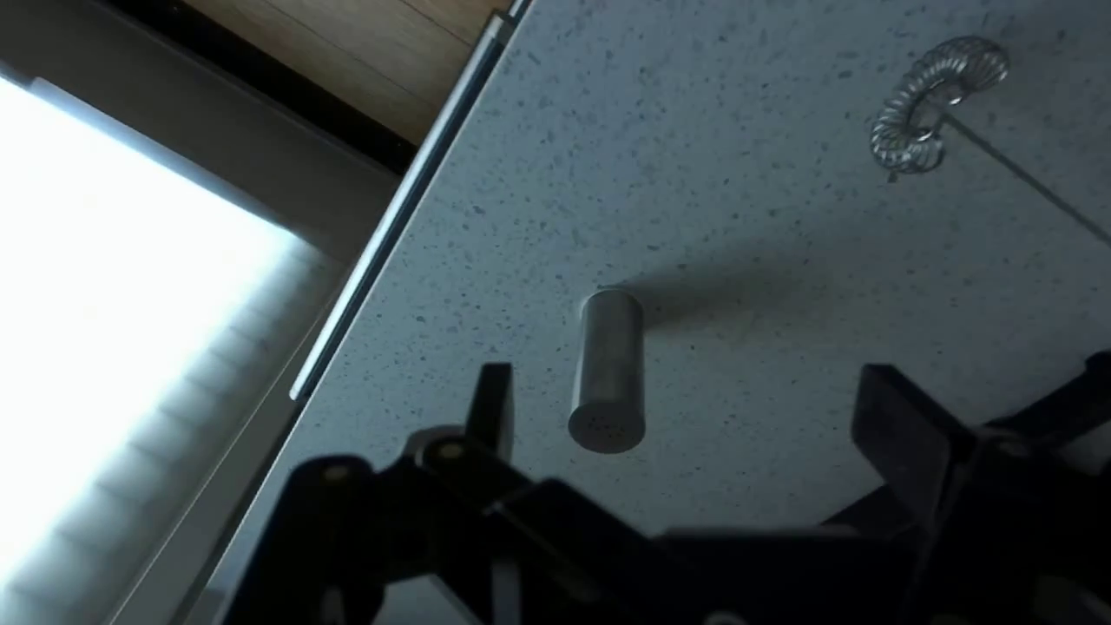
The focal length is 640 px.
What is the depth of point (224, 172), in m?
1.038
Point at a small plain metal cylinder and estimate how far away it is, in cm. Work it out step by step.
Location: (608, 406)
Opposite edges: (576, 371), (642, 371)
Size in the image = 642 - 576 = 66 px
Real size ~ 2.8 cm
Distance from the camera = focal length * real size / size in the image = 640 * 2.8 / 66 = 27.2 cm
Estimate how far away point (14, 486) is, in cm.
57.8
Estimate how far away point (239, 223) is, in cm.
93.6
